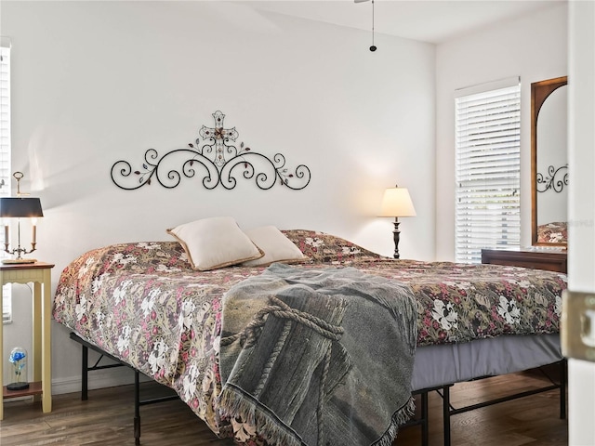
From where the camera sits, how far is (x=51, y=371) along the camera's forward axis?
3812 mm

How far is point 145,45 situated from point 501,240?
3.12m

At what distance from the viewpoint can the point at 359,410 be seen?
7.06ft

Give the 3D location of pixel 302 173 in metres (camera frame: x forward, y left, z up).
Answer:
(4.86, -0.04, 0.38)

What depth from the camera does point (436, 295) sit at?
8.41 ft

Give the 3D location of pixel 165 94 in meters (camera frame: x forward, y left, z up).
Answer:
(4.27, 0.89, 0.87)

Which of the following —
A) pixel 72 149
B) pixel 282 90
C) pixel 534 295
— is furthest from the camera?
pixel 282 90

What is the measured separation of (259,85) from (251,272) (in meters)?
1.81

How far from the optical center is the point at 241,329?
2.06m

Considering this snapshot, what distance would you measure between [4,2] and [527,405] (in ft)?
12.6

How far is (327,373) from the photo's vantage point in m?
2.10

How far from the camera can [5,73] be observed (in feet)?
12.4

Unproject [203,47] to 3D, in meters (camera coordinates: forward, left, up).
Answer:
(4.43, 0.66, 1.23)

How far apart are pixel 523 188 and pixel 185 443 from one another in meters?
3.32

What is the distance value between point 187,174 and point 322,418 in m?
2.61

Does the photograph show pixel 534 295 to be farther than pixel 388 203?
No

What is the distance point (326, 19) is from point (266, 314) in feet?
11.2

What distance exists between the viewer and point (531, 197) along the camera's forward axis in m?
4.86

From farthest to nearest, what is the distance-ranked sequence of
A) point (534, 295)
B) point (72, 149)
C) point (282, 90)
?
point (282, 90) → point (72, 149) → point (534, 295)

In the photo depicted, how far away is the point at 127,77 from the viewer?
4.14 m

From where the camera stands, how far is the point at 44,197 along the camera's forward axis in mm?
3838

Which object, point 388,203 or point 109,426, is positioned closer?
point 109,426

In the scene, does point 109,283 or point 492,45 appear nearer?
point 109,283
